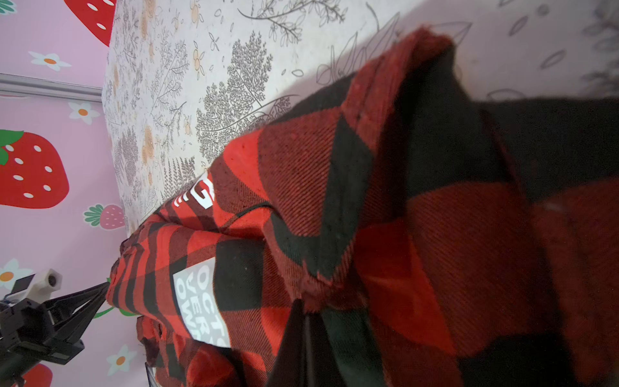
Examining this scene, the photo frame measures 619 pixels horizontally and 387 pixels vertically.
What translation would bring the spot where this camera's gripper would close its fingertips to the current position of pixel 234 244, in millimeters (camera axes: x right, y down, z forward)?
(-44, -17, 44)

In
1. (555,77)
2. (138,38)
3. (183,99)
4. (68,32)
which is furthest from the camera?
(68,32)

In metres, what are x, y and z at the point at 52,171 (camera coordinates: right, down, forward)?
(-0.643, -0.042, 0.550)

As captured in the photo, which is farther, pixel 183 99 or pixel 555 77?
pixel 183 99

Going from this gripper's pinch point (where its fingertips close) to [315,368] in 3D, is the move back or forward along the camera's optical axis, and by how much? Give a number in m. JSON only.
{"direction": "back", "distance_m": 0.035}

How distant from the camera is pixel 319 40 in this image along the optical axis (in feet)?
0.344

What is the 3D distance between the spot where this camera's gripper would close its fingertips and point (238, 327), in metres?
0.061

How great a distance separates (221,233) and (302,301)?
9.5 centimetres

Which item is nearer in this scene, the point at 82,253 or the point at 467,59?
the point at 467,59

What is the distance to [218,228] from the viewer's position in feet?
0.542

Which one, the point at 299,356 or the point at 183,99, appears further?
the point at 183,99

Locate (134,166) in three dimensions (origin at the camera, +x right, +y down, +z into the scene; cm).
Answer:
(-33.1, -4.0, 41.9)

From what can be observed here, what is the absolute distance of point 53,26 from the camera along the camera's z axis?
424 millimetres

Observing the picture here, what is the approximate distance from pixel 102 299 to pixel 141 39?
427mm

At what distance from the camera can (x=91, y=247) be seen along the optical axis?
1.885ft

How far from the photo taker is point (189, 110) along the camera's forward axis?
21.6 centimetres

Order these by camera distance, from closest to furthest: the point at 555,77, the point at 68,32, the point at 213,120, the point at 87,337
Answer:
the point at 555,77 < the point at 213,120 < the point at 68,32 < the point at 87,337

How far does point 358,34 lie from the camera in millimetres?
92

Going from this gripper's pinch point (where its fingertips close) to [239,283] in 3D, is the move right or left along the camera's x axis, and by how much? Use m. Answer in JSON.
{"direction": "left", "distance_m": 0.038}

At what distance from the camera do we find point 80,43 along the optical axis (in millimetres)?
470

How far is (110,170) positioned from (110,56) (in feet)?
1.001

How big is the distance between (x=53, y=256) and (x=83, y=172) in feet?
0.671

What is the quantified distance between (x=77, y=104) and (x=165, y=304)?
0.720 metres

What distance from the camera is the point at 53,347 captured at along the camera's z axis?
1.164 ft

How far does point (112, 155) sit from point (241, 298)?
0.674m

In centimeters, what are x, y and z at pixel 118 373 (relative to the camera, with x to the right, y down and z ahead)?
(-49.9, 46.0, 57.6)

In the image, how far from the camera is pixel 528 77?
6.1 centimetres
